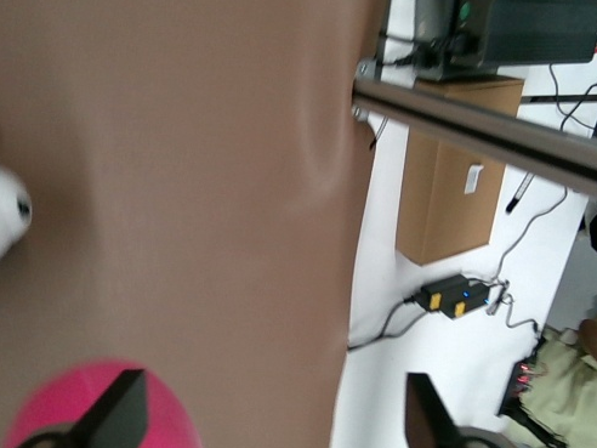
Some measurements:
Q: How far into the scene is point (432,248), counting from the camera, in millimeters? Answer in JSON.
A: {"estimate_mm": 798}
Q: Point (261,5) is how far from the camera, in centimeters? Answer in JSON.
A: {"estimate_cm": 52.9}
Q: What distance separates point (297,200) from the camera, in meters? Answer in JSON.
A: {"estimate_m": 0.674}
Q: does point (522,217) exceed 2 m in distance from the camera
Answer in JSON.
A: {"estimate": false}
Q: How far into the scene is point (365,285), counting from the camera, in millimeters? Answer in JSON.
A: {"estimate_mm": 842}
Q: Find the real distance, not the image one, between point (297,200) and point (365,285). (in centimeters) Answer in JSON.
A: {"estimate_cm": 25.3}
